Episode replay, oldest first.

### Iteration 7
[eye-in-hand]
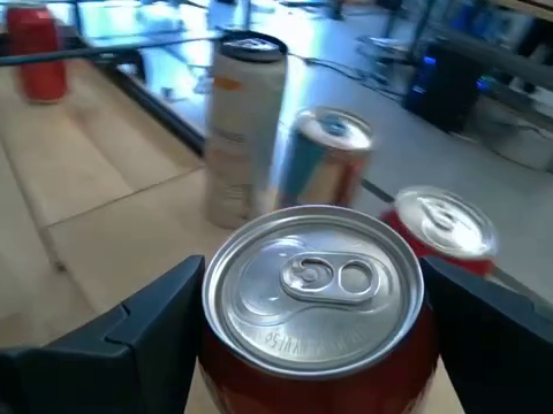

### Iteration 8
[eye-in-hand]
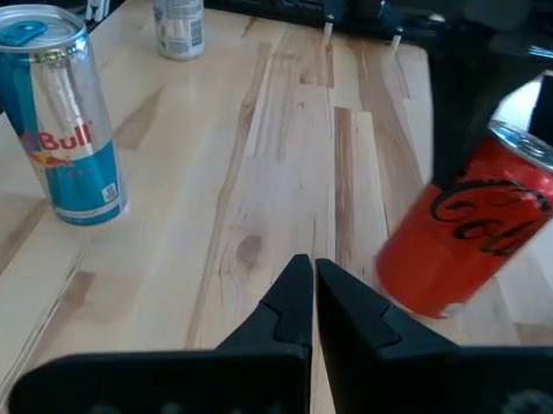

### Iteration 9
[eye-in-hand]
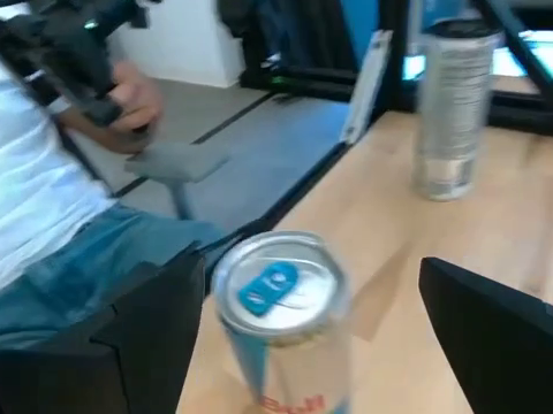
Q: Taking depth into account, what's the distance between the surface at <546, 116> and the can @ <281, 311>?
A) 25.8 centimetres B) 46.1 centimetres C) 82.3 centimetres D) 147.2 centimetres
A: B
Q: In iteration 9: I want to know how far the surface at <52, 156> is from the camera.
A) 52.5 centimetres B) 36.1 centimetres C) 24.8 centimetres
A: A
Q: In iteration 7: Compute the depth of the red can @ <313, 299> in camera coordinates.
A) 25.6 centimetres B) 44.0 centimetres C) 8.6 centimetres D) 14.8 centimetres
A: C
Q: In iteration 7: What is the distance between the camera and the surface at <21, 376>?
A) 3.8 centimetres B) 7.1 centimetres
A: A
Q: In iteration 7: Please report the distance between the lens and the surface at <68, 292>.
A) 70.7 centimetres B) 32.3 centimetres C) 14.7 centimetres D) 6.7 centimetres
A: B
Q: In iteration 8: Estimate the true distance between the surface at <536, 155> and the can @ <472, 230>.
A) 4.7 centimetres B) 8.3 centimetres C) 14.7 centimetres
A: A
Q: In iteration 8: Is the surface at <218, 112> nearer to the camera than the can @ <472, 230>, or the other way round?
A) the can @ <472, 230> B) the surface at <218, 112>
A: A
